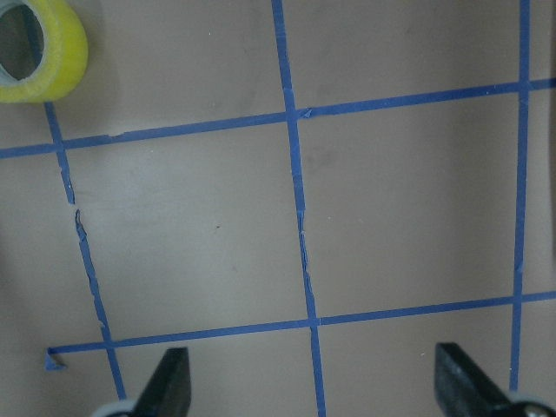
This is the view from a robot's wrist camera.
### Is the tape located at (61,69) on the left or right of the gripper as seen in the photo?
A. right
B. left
B

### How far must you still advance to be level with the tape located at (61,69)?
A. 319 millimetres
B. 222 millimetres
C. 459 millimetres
B

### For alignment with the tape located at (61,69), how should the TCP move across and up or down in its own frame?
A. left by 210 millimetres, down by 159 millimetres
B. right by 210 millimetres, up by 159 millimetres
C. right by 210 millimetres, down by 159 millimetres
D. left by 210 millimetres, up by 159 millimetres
D

